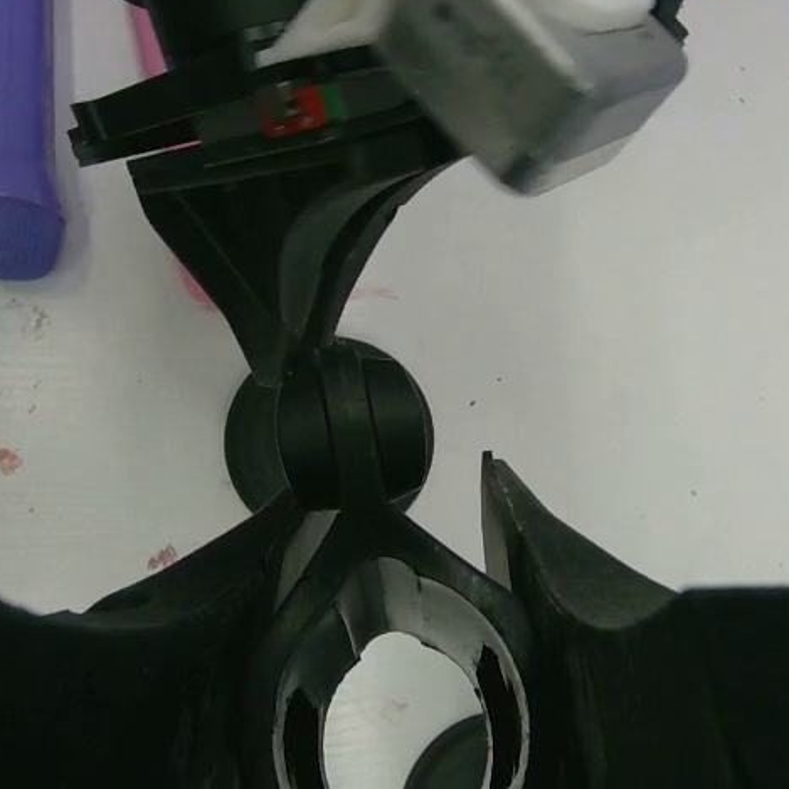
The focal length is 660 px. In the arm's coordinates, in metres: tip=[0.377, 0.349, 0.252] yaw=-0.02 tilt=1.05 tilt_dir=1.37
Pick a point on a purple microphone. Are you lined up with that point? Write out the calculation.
Purple microphone: at (4, 201)
Spot straight below the gripper: (302, 485)
Gap right in the image ≈ -0.146 m
Gap up in the image ≈ 0.132 m
Image right, in the arm's axes = (cos(yaw), sin(yaw)) = (cos(-0.02), sin(-0.02)) = (1.000, -0.020)
Image up, in the arm's axes = (-sin(yaw), cos(yaw)) = (0.020, 1.000)
Move = gap right · image right + gap up · image up = -0.146 · (1.000, -0.020) + 0.132 · (0.020, 1.000) = (-0.143, 0.135) m
Goal = tip + move = (0.377, 0.349) + (-0.143, 0.135) = (0.234, 0.484) m
Distance to move = √((-0.143)² + 0.135²) = 0.197 m
Lined up (within 0.02 m)? 0.197 ≥ 0.02, so no
